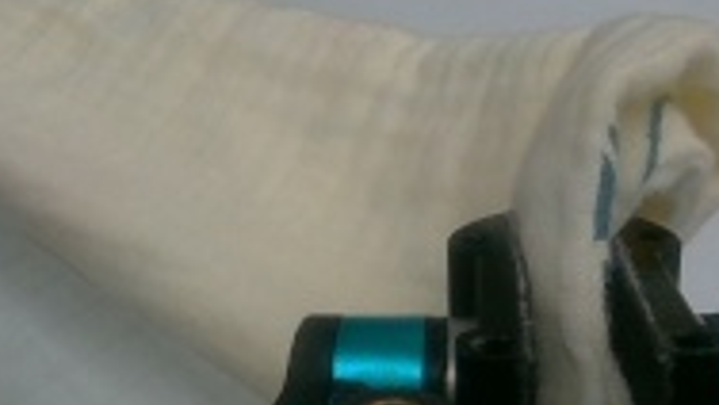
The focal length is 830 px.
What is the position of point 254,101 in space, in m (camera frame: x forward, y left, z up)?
(0.180, 0.021, 0.021)

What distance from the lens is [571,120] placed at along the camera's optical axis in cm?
9.7

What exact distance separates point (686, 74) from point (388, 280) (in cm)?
7.1

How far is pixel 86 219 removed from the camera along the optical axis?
177mm

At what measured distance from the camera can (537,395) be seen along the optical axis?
0.270ft

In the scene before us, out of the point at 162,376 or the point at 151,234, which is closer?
the point at 151,234

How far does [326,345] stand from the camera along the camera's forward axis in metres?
0.084

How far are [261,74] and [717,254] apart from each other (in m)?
0.146

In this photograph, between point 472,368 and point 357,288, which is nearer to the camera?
point 472,368

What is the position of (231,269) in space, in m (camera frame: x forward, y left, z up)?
(0.164, 0.024, -0.013)

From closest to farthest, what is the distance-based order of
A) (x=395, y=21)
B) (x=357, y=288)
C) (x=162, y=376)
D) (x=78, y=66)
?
(x=357, y=288)
(x=78, y=66)
(x=162, y=376)
(x=395, y=21)

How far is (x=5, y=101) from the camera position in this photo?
20.1 cm

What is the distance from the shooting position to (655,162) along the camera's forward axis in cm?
10.3

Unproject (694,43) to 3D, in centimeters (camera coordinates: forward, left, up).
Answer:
(9.9, -4.1, 2.0)

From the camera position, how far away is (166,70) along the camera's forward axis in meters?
0.191

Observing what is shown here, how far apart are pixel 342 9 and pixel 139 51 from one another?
0.223 m

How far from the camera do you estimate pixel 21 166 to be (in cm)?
19.0

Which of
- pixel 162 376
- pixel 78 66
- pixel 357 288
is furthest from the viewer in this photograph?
pixel 162 376

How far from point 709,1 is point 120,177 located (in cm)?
30.3

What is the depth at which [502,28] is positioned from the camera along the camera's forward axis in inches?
14.69

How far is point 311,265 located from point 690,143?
7.8 cm

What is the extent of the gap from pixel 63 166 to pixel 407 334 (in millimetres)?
122

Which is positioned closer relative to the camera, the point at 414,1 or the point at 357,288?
the point at 357,288
